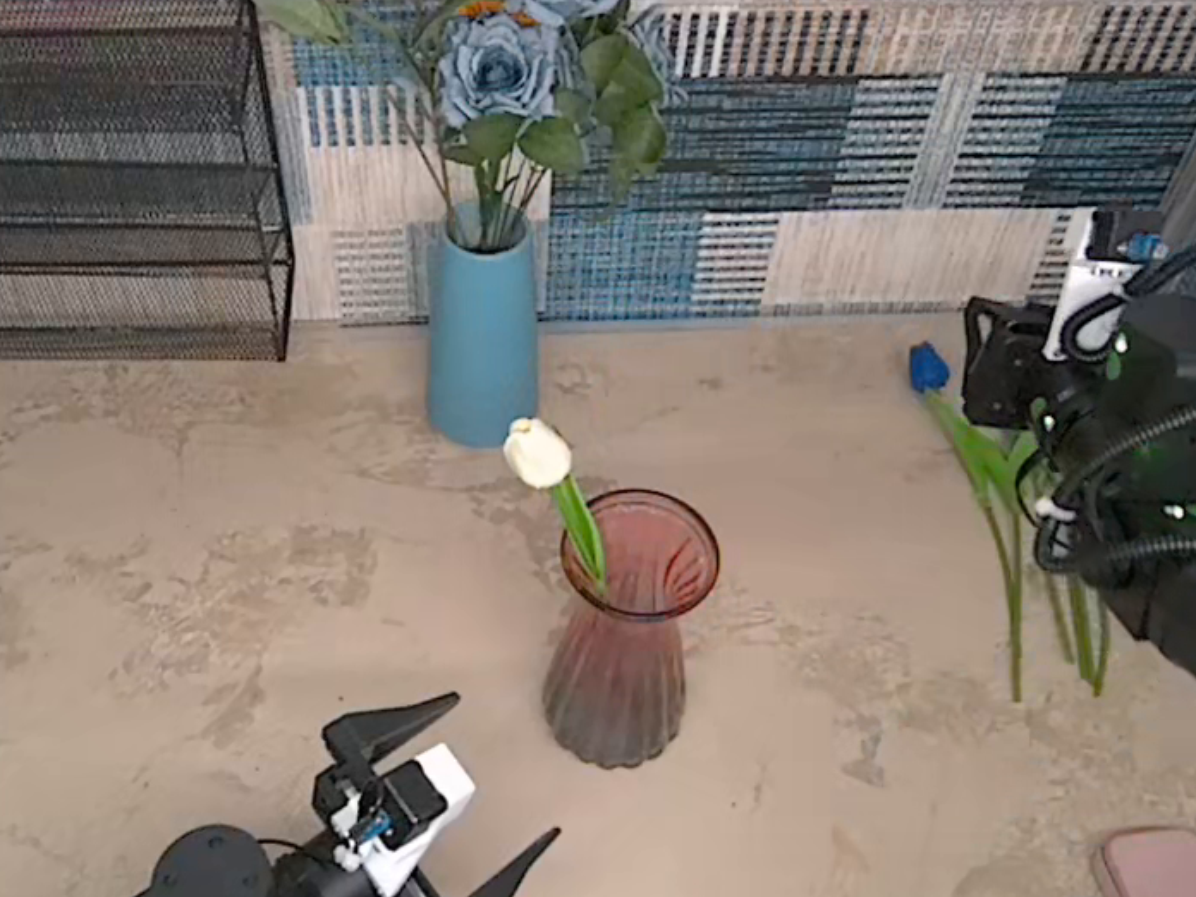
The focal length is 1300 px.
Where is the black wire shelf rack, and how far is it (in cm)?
(23, 167), 112.9 cm
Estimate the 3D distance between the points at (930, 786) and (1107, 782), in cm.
13.2
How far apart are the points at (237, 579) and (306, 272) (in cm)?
31.9
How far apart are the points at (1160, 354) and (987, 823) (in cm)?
41.3
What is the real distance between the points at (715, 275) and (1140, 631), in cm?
66.3
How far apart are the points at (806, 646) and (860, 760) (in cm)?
9.9
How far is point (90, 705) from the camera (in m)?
0.992
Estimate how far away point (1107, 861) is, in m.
0.890
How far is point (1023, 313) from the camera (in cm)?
80.5
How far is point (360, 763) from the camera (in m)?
0.716
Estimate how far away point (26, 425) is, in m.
1.173
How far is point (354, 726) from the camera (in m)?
0.728
